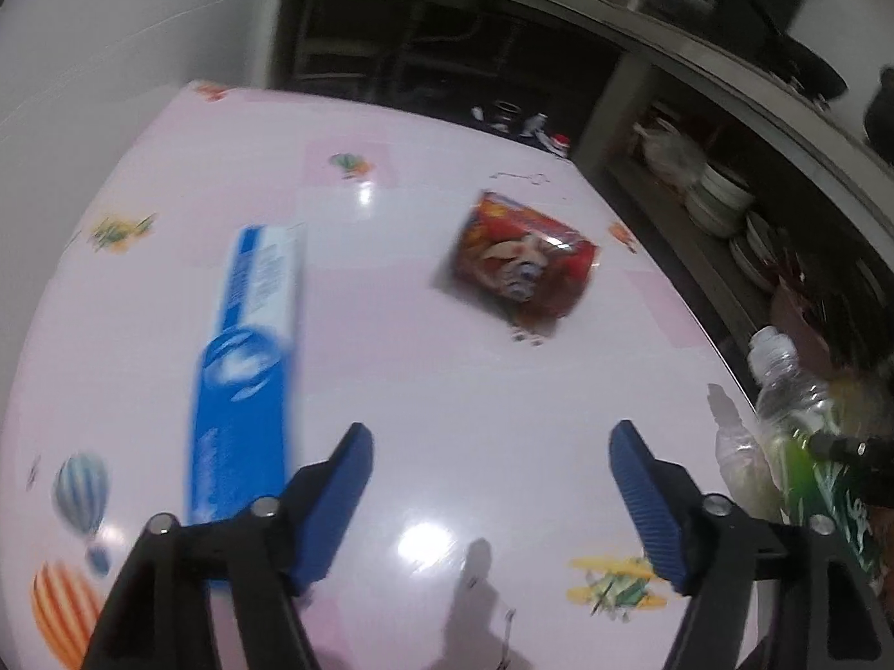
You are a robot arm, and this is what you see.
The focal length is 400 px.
Input: What would a ruler say the red can at (513, 251) is, lengthwise?
Output: 8.9cm
